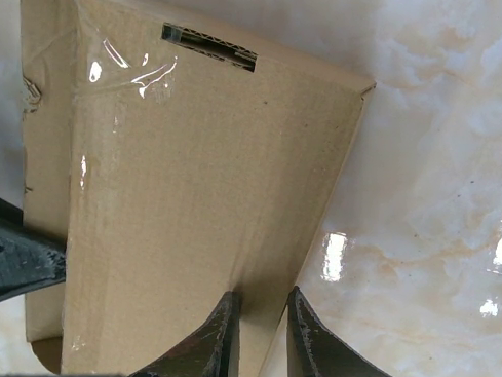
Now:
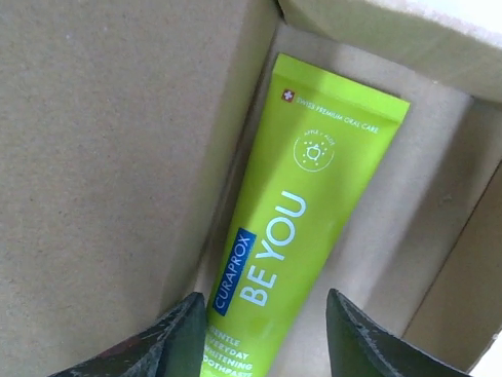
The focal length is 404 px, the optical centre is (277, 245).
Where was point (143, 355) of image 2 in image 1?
on the gripper
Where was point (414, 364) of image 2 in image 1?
on the gripper
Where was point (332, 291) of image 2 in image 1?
on the gripper
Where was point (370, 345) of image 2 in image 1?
on the gripper
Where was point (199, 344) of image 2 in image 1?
on the gripper
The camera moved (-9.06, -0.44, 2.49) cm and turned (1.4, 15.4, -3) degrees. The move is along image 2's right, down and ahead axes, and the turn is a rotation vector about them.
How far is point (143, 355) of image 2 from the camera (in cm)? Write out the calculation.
In image 1: it moves with the camera, so can't triangulate
Depth ≈ 8.7 cm
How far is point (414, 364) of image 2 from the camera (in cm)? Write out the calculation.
In image 1: it moves with the camera, so can't triangulate
Depth ≈ 8.2 cm
